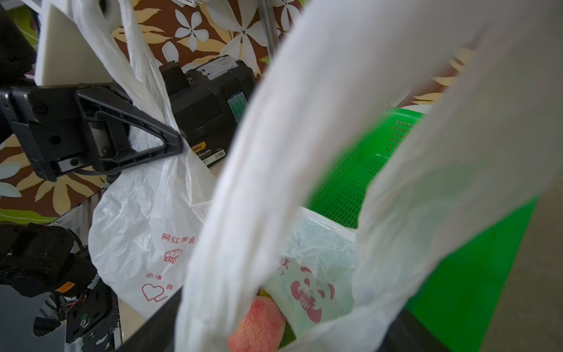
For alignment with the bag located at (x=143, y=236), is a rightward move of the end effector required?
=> No
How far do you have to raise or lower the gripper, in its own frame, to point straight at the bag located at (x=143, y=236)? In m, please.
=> Down 0.038 meters.
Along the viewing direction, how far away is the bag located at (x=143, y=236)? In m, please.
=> About 0.179 meters.
